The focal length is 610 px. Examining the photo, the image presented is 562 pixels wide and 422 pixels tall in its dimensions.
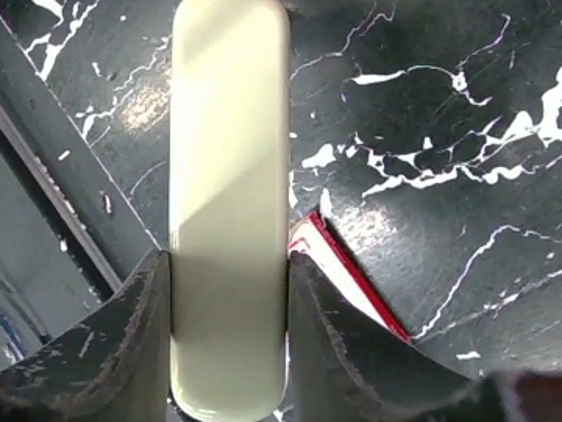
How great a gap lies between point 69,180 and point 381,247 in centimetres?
16.0

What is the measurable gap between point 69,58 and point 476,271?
20.0 centimetres

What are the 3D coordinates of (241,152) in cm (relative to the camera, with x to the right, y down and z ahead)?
(-0.9, -1.4, 14.1)

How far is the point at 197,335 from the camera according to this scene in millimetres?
143

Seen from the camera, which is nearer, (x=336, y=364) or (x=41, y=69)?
(x=336, y=364)

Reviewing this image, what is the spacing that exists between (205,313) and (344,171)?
0.404 ft

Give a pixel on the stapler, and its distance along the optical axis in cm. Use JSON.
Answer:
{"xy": [230, 150], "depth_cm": 14.1}

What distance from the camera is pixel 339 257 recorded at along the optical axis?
0.252 metres

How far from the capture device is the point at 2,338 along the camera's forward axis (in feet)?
1.051

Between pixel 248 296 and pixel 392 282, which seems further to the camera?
pixel 392 282

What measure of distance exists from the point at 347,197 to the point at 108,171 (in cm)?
11.2

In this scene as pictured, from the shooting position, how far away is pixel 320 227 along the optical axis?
254mm

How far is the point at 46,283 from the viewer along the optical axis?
30.5 centimetres

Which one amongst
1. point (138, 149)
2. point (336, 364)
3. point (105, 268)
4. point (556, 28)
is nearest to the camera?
point (336, 364)

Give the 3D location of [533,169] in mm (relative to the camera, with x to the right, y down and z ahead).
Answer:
(93, -15, 231)

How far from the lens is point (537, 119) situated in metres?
0.227

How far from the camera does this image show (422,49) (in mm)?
232

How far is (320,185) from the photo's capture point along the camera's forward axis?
0.836 feet
